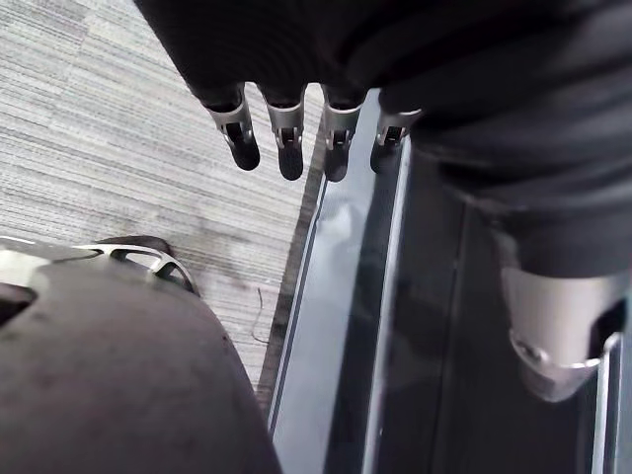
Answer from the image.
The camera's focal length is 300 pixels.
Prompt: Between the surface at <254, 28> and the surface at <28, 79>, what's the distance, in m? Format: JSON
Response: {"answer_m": 0.641}

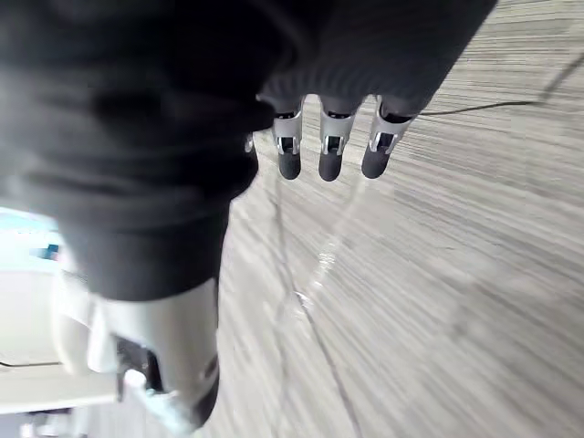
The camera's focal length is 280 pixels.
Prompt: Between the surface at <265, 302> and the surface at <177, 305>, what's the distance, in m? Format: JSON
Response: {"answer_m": 0.833}

